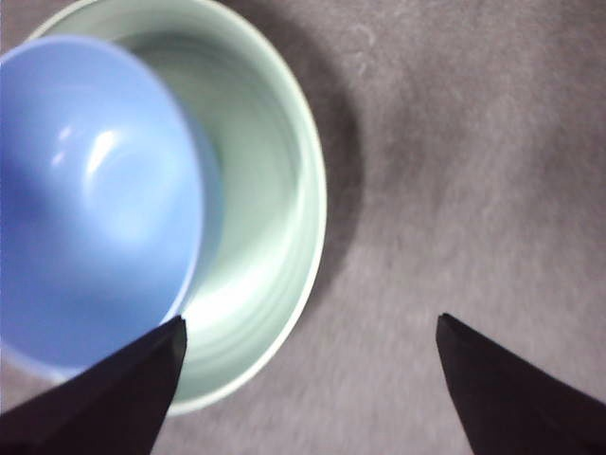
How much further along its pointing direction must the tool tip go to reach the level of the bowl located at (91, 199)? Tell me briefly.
4.9 inches ahead.
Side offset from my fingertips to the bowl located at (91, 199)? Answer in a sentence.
It comes to 4.8 inches left.
